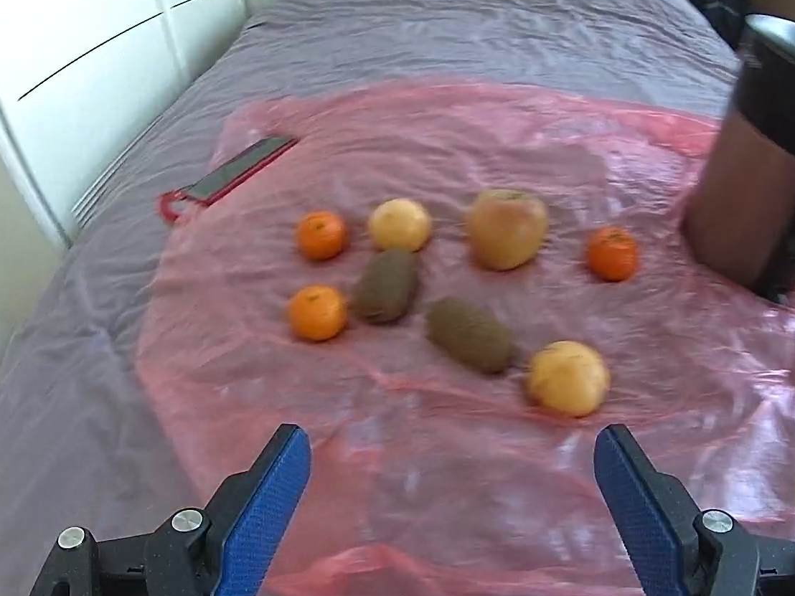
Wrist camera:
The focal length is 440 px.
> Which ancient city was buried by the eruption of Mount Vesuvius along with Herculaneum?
Pompeii
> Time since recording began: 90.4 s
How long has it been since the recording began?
It has been 90.4 seconds since the recording began.
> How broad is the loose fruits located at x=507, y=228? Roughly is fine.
Approximately 70 millimetres
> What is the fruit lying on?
A thin, see-through pink plastic sheet
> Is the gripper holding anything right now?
No, nothing is between its fingers
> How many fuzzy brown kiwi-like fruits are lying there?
There are two of them.
